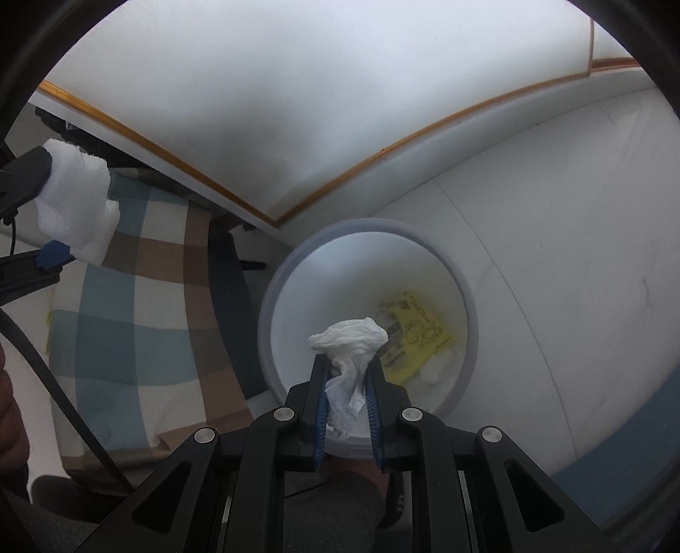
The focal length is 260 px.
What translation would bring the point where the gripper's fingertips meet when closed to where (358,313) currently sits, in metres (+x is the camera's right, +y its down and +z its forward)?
(0.016, -0.010, 0.266)

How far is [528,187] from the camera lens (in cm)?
36.7

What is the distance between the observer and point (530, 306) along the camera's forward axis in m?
0.340

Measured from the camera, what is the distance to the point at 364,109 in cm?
28.0

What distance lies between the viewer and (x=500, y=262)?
374 millimetres

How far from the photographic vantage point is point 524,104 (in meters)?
0.301

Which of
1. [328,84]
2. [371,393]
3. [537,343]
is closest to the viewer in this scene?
[371,393]

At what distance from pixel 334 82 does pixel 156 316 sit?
0.328 metres

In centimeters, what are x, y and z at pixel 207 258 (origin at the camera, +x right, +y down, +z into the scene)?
(-18.9, -5.0, 31.8)

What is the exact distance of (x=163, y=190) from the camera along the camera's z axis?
29.4 cm

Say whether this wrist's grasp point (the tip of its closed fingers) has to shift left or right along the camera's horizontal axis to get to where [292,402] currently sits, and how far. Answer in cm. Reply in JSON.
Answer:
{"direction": "left", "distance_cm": 2.1}

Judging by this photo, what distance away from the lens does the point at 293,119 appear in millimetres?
263

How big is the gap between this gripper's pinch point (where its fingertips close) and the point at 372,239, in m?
0.143

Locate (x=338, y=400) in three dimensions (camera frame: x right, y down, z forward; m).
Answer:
(-0.004, 0.046, 0.108)

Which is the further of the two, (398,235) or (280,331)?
(280,331)

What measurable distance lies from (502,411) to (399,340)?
208 mm

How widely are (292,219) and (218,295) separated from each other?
6.89 inches

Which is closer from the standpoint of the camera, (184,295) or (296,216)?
(184,295)

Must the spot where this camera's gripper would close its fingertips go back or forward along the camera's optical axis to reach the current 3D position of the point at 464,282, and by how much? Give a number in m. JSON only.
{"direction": "forward", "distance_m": 0.052}

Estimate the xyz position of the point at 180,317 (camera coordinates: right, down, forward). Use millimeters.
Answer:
(-181, 25, 245)

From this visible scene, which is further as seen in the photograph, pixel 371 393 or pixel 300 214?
pixel 300 214

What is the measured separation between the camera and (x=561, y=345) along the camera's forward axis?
0.993 feet

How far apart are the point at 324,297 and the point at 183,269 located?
18.3 cm

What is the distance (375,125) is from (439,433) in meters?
0.370

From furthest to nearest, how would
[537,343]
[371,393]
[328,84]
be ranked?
[537,343], [328,84], [371,393]

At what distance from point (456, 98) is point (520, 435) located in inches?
20.93

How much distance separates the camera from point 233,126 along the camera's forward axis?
0.238 m
